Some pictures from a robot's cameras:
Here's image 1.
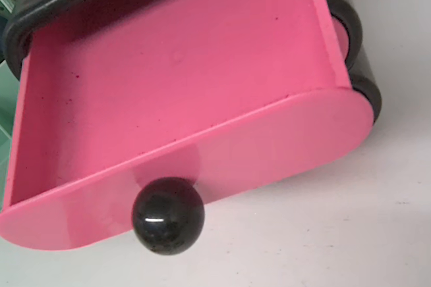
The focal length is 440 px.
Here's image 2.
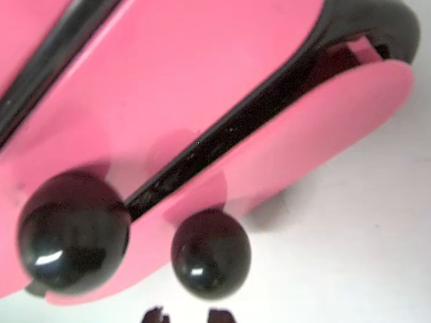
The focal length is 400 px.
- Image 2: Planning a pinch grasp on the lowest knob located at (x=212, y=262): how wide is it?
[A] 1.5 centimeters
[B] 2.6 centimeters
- B
